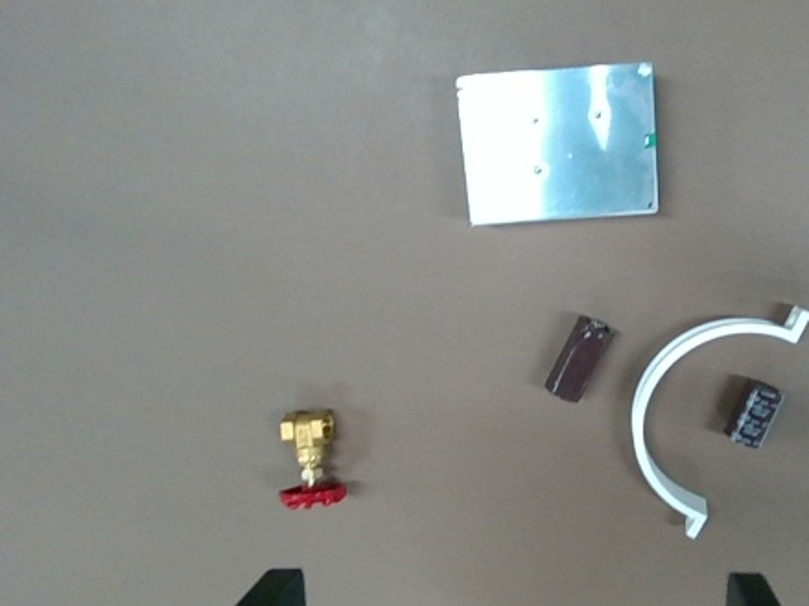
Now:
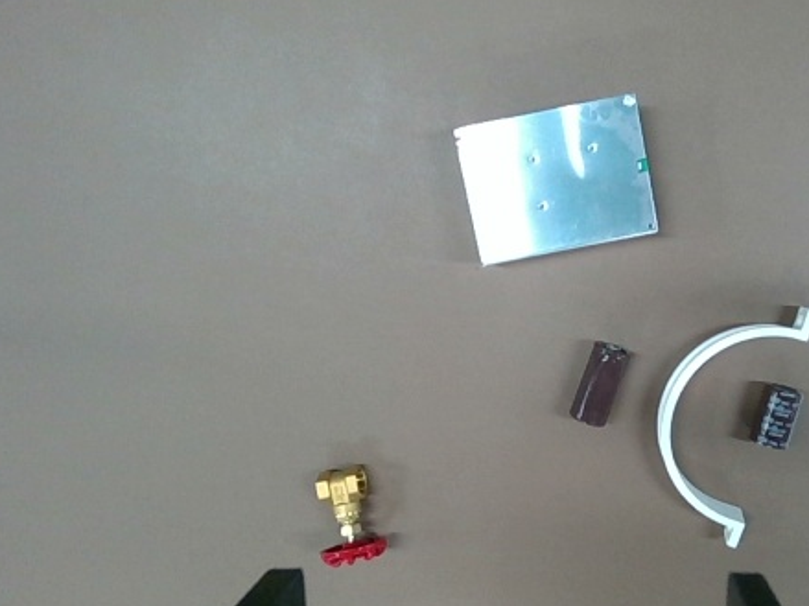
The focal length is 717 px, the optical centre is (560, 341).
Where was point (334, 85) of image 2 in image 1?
[337, 13]
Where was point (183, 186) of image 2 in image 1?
[170, 102]
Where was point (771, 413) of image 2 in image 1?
[748, 411]
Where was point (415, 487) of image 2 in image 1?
[381, 439]
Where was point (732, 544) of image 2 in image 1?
[692, 534]
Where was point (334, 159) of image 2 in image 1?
[330, 92]
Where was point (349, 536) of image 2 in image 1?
[309, 480]
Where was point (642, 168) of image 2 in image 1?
[649, 143]
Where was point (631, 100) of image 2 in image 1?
[647, 69]
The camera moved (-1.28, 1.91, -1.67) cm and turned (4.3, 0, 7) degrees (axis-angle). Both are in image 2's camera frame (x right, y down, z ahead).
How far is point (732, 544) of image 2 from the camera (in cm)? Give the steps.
Match in image 1: (692, 534)
Lens distortion: small
Without the rotation = (692, 534) rotated by (-4.3, 0, -7) degrees = (721, 575)
Disparity in y = 575 - 544 = 31 px
Pixels from centre = 575 - 341 = 234 px
Depth = (focal length * move down - pixels from centre * move ahead) / disparity = (717 * 1.91 - 234 * (-1.67)) / 31 = (1369.47 - (-390.78)) / 31 = 1760.25 / 31 = 56.8 cm
